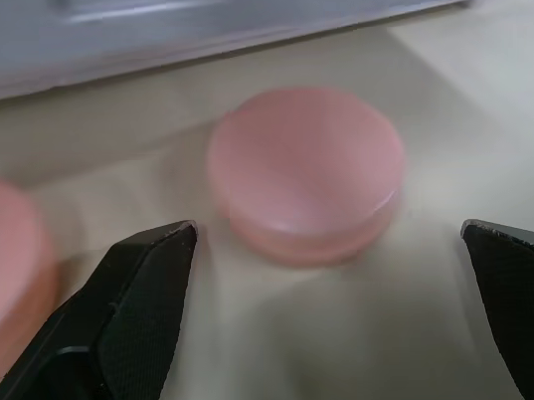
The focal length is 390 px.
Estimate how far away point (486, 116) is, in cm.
15.6
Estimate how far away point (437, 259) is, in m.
0.111
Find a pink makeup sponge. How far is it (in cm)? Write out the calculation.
Pixel: (305, 171)
Endpoints: (208, 177), (403, 177)
Apparent span = 403 - 208 = 195 px
Actual span ≈ 4.9 cm
Distance from the camera = focal length * actual span / apparent span = 390 * 4.9 / 195 = 9.8 cm
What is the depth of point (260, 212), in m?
0.090
